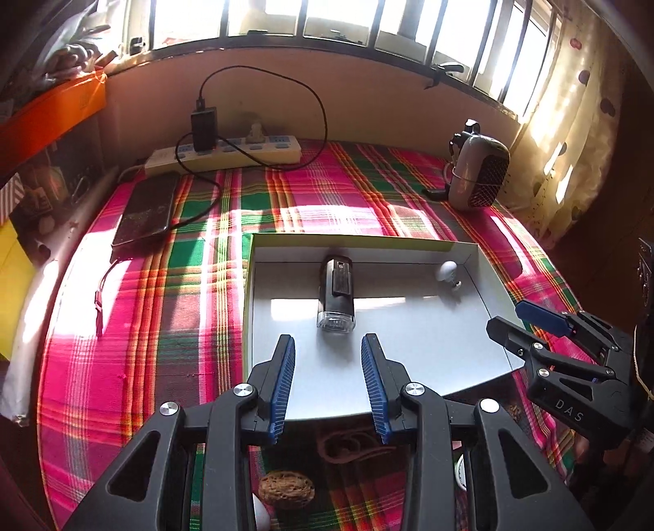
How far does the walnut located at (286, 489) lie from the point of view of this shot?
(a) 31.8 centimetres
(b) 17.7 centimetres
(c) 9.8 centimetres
c
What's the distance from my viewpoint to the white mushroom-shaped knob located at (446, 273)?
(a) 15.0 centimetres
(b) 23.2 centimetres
b
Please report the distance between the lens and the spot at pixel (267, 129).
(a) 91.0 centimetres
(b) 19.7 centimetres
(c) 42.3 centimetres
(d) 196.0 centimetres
c
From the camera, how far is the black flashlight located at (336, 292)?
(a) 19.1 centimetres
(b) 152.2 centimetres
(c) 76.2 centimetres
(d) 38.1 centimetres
a
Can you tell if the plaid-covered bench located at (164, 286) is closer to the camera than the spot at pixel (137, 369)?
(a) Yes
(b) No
b
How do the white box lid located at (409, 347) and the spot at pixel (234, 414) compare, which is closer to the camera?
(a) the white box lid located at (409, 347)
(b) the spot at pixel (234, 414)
b
